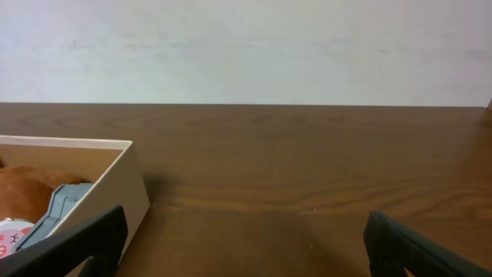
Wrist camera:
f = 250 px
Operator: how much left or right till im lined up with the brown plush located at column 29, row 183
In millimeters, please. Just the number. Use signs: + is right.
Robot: -211
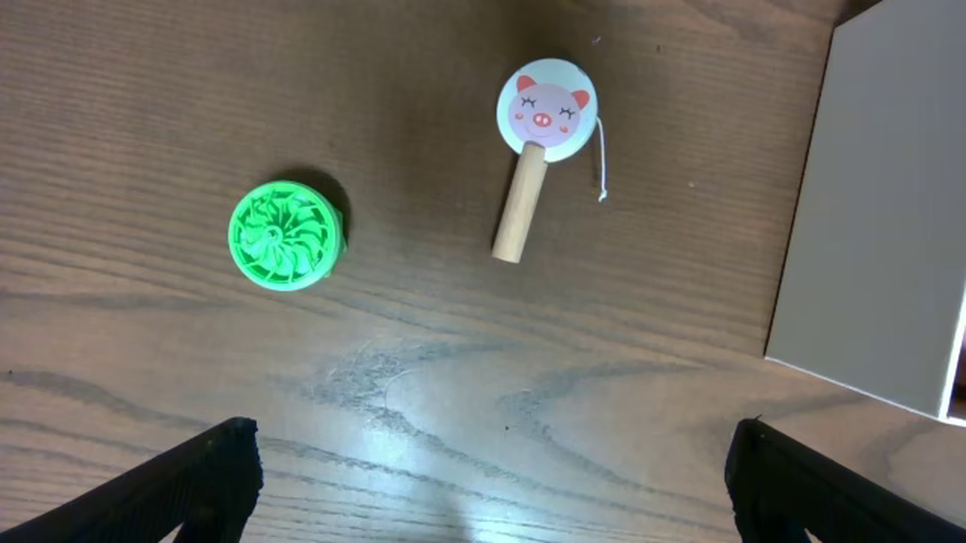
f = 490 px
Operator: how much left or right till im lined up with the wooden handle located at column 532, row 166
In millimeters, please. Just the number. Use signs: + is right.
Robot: 22
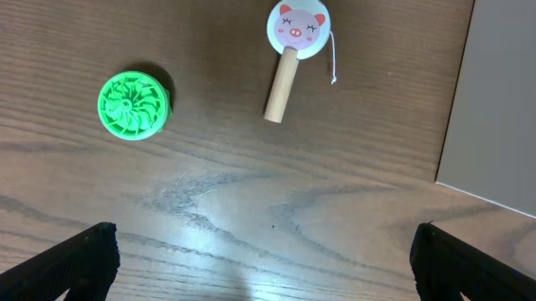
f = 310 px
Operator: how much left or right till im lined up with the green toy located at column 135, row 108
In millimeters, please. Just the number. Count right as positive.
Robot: -92
